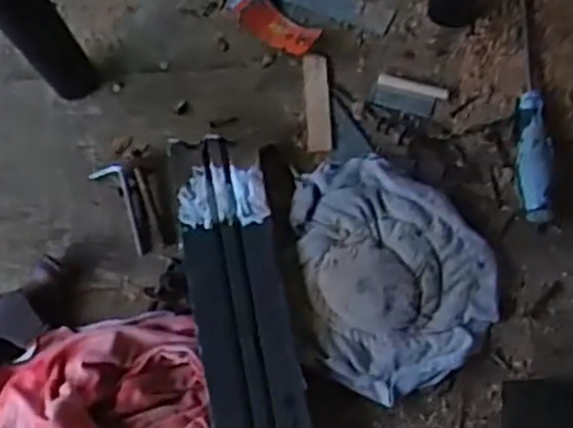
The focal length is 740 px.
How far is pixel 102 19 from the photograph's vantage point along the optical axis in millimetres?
671

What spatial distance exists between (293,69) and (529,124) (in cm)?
20.1

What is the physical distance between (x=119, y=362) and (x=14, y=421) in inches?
3.11

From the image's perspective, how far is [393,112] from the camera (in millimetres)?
613

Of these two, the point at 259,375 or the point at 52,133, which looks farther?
the point at 52,133

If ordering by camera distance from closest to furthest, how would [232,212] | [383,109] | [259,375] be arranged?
[259,375]
[232,212]
[383,109]

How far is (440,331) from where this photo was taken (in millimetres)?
532

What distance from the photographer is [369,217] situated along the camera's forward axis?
0.564 meters

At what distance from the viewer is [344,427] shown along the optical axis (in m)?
0.523

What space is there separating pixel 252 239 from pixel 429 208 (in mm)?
137

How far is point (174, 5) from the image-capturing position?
671 millimetres

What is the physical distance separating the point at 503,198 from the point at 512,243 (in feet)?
0.123

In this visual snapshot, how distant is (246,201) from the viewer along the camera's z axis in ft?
1.847

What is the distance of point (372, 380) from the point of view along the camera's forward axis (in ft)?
1.711

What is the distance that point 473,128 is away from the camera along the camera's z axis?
59.7cm

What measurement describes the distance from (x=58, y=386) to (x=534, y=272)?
358 mm

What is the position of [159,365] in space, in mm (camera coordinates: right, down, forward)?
(-90, 108, 525)

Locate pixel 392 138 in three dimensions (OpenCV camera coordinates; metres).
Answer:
(0.086, -0.061, 0.597)

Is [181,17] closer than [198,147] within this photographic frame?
No

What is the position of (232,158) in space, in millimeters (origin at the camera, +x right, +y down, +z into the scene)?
(-41, -43, 578)

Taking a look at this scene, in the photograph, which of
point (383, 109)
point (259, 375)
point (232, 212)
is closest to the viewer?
point (259, 375)

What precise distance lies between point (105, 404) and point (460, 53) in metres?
0.401

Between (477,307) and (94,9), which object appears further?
(94,9)
